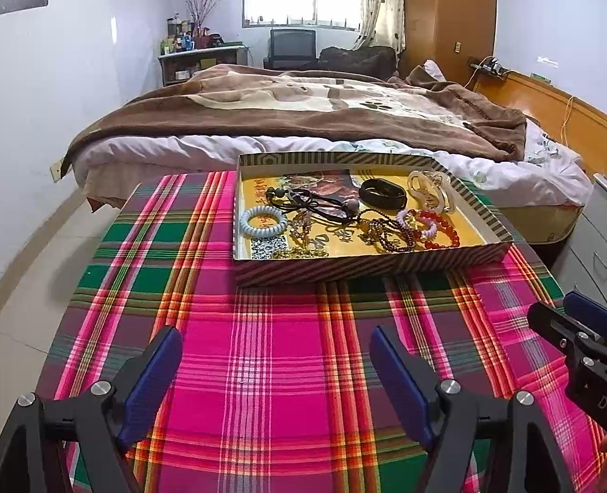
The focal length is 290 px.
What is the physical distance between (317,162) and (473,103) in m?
1.434

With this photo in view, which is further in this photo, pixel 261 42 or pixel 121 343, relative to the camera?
pixel 261 42

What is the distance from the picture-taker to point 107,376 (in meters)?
0.171

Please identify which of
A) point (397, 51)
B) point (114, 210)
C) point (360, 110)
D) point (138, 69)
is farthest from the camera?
point (397, 51)

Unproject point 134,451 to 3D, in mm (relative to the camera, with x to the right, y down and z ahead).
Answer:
(-110, 140, 132)

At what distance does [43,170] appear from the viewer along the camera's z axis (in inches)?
36.58

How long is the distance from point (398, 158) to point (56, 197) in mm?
1539

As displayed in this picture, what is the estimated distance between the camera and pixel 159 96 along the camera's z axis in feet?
2.738

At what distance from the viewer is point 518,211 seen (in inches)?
28.96

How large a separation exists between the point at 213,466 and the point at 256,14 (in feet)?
10.227

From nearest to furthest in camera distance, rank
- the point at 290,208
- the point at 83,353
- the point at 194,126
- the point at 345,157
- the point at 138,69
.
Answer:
1. the point at 83,353
2. the point at 290,208
3. the point at 345,157
4. the point at 194,126
5. the point at 138,69

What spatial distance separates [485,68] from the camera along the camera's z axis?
4.791 feet

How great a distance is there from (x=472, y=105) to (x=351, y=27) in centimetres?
168.4

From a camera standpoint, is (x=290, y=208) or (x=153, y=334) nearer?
(x=153, y=334)

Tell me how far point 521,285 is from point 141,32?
2604 mm

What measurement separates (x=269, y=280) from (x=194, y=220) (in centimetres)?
14.2

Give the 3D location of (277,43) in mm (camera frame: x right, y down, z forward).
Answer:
(-194, -1890, 2189)

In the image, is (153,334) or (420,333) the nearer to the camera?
(153,334)

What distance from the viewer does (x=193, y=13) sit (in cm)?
192.8

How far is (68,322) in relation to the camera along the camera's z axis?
199 mm

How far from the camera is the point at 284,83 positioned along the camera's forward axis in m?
1.217

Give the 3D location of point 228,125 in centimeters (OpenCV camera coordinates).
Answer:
(-19.6, -32.4, 70.1)

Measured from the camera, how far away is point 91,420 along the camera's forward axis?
49 millimetres
